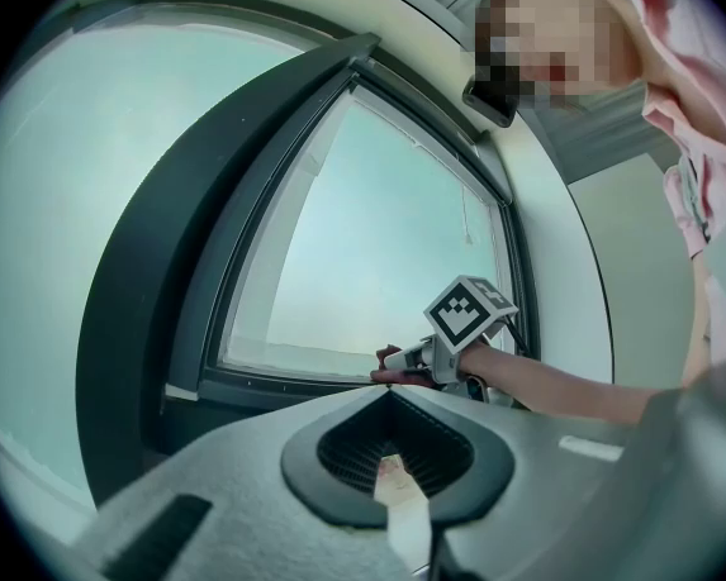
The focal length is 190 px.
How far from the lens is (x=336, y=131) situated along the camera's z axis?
394 millimetres

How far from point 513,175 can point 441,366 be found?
1094 mm

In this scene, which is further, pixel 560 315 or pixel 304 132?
pixel 560 315

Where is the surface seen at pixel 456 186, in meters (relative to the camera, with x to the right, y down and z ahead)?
(0.349, -0.401, 0.629)

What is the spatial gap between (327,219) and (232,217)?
0.591 ft

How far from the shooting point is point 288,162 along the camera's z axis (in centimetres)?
25.9

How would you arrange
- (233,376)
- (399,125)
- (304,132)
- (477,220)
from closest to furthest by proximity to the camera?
(233,376)
(304,132)
(399,125)
(477,220)

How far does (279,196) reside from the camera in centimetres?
29.9

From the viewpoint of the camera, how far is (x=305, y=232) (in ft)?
1.03

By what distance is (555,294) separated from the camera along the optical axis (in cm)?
49.7

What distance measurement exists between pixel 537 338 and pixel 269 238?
821 millimetres

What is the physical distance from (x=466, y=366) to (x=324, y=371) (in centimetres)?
20.3

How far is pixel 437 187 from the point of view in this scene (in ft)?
1.81

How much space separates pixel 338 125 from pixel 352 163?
5.19 inches

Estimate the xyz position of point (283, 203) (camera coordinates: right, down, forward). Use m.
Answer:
(-0.137, -0.148, 0.303)

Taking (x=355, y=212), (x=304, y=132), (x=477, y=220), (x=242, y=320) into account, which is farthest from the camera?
(x=477, y=220)

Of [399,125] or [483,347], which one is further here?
[399,125]

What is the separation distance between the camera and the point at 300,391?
0.662 feet

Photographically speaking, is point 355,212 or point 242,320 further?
point 355,212

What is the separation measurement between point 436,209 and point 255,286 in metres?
0.51

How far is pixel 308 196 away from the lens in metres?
0.33

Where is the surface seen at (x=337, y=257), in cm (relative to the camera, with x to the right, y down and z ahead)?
(-4.5, -5.8, 33.4)

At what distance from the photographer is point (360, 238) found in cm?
36.5
